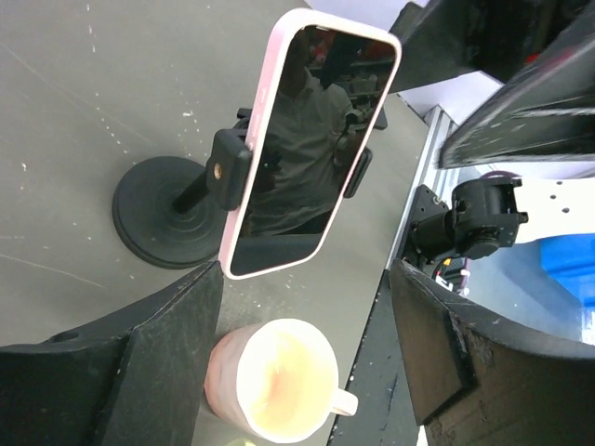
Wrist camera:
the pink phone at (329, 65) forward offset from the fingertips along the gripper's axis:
7.4 cm.
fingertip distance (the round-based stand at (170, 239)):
21.9 cm.
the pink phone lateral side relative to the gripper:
Right.
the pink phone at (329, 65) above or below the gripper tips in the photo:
Above.
